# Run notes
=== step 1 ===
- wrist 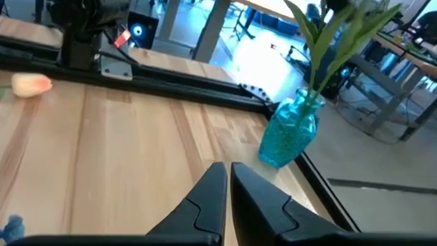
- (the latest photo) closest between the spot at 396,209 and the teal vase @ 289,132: teal vase @ 289,132
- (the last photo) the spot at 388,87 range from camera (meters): 2.94
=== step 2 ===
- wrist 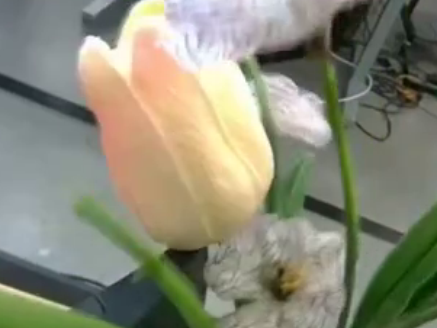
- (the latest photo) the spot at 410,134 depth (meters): 2.12
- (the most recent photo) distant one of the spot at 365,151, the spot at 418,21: spot at 418,21
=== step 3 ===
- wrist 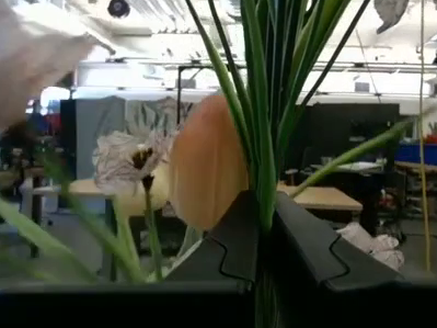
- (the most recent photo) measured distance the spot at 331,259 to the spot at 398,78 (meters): 5.14
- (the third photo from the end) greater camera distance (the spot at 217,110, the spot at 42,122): spot at 217,110
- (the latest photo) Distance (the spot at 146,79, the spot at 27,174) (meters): 2.30
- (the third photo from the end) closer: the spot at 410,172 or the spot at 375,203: spot at 375,203
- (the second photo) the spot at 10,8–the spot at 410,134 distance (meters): 1.81
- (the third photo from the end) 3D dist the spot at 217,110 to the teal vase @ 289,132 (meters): 0.17
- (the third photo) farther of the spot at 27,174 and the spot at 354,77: spot at 354,77
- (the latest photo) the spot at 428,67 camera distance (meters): 4.45
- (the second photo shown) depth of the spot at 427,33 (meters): 2.72
